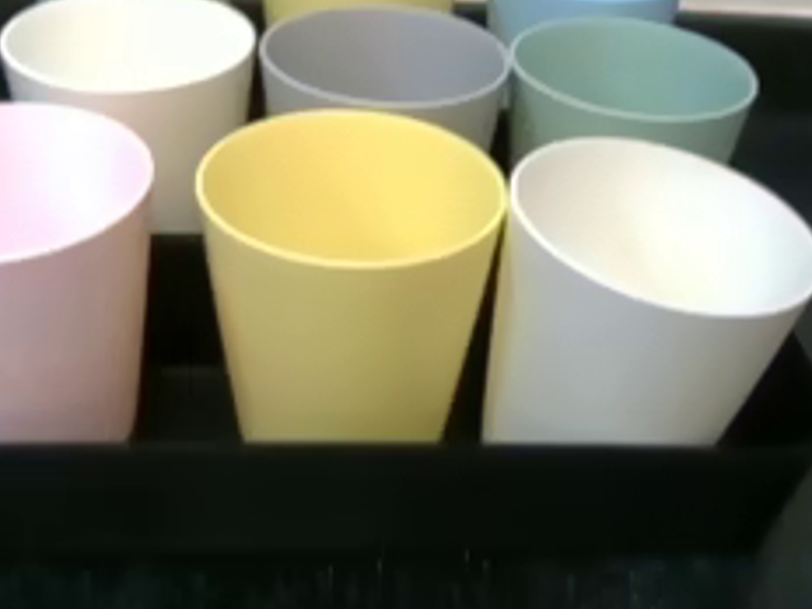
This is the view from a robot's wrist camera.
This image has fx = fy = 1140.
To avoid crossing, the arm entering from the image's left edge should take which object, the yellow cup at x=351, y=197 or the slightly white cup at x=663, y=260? The yellow cup.
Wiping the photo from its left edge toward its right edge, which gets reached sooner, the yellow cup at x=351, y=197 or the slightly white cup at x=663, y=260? The yellow cup.
